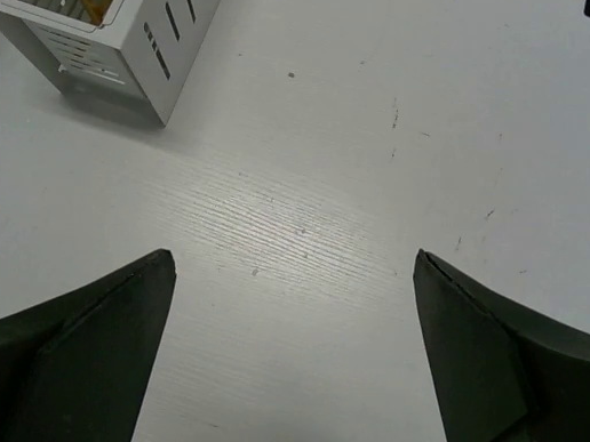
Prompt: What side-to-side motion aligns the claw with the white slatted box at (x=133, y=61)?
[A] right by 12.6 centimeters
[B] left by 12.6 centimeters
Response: B

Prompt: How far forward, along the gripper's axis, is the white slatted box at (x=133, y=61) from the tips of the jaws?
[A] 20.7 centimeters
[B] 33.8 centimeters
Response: A

